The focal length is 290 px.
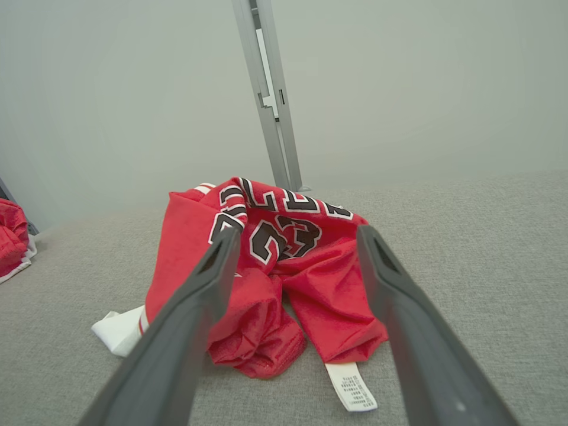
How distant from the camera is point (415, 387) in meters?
0.063

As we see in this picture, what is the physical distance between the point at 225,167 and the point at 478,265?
2.242 feet

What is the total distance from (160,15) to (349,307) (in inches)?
30.53

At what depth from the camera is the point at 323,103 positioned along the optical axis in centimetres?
69.8

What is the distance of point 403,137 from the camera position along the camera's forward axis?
2.291ft

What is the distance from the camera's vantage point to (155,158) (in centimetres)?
85.2

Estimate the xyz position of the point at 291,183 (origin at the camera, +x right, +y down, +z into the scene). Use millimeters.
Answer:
(21, -83, 815)

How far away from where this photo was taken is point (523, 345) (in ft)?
0.630

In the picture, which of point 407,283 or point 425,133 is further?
point 425,133

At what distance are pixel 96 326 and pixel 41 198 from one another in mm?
1000

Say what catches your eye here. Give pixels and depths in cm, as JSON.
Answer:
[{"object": "garment", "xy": [275, 260], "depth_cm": 24.6}, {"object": "white label", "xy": [352, 386], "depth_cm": 18.6}]

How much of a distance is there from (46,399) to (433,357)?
0.314 metres

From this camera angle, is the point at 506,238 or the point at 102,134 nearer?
the point at 506,238

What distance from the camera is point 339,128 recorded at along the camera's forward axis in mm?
718

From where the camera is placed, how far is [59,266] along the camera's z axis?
418 millimetres

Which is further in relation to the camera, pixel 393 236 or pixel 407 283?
pixel 393 236

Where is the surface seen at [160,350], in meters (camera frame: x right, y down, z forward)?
(-0.027, 0.030, 0.064)

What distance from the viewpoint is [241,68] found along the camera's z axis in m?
0.697
